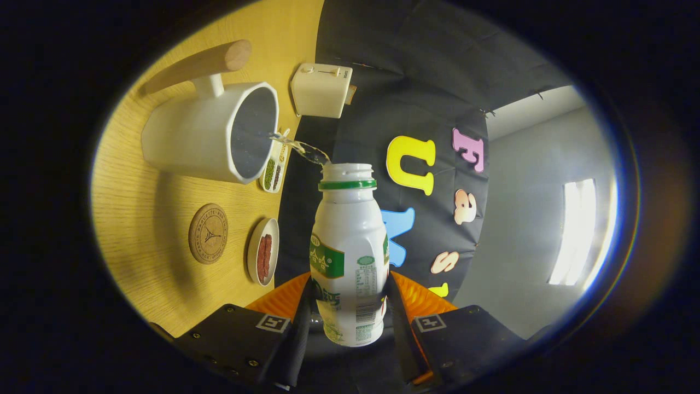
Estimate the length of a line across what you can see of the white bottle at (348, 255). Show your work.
Actual size ≈ 5.1 cm
Edges: (309, 255), (388, 255)
Size in the image = 388 - 309 = 79 px
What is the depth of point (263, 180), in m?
0.391
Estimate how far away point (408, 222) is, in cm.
96.7
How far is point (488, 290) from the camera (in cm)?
131.8
